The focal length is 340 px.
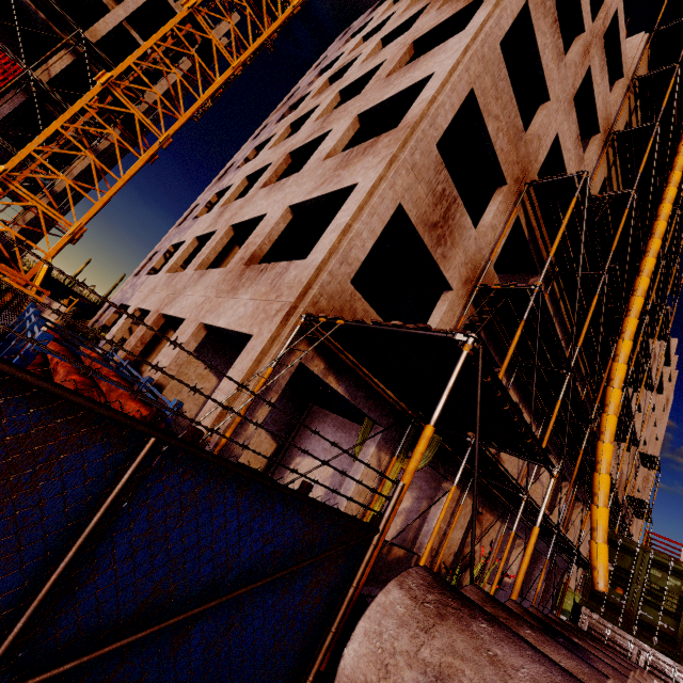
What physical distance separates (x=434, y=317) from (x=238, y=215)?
8.34 m

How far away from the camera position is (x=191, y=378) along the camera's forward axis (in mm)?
12688

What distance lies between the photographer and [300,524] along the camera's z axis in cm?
225

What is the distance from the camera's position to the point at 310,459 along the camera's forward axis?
14602mm

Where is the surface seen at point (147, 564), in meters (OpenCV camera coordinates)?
(-0.94, 1.08, 1.66)

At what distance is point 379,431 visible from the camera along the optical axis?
7418mm

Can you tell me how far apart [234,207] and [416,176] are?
9006 millimetres

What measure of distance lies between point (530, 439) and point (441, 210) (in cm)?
560

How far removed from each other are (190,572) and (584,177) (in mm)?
11788

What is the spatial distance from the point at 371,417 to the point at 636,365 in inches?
869

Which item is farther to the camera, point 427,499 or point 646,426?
point 646,426

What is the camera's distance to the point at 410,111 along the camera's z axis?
26.0 feet

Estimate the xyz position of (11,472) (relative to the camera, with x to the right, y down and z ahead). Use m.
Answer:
(-1.25, 0.50, 1.29)

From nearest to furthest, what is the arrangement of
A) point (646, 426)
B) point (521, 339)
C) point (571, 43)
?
point (521, 339), point (571, 43), point (646, 426)

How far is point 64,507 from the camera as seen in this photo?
1417mm

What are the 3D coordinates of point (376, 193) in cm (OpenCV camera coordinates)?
(69, -296, 684)

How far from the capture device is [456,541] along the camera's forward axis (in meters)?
10.7

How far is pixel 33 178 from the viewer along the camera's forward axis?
21016 millimetres

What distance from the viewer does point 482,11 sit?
352 inches

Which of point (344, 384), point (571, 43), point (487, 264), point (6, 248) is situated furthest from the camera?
point (6, 248)

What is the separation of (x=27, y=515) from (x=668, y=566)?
1583 centimetres

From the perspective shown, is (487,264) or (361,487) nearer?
(361,487)

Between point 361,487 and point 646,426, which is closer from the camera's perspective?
point 361,487
